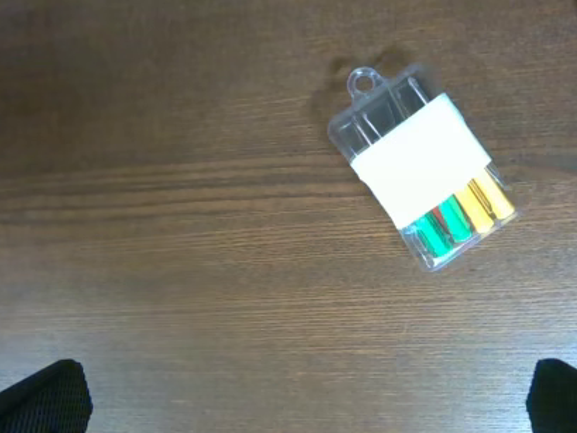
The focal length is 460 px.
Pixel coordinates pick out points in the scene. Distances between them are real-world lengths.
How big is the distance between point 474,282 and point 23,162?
13.26 inches

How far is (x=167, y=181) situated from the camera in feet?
1.080

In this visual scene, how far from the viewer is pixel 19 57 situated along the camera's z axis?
13.84 inches

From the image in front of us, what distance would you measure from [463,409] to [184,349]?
0.193 m

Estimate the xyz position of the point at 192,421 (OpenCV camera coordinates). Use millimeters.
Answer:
(-68, 146, 327)

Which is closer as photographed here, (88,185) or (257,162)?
(257,162)

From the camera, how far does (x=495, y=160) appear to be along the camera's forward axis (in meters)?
0.287

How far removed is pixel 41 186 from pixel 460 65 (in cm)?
31.1

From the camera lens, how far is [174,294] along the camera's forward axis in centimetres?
32.8

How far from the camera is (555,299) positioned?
0.921ft

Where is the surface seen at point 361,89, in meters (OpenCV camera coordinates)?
(0.049, -0.084, 0.301)

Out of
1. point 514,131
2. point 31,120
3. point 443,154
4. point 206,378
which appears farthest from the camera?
point 31,120

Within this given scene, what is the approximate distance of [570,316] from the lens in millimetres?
279

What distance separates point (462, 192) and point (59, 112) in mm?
291

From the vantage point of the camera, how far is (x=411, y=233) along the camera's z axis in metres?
0.268

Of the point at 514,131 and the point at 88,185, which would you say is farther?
the point at 88,185

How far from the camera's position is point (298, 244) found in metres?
0.311

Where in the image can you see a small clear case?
[426,162]
